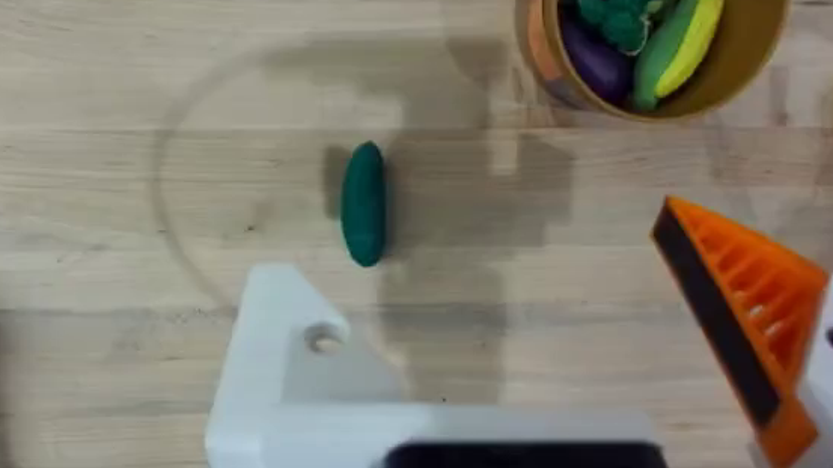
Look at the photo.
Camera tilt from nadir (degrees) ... 8°
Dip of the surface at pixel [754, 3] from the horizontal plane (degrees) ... 80°
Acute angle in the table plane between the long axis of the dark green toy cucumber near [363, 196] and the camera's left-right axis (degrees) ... 89°
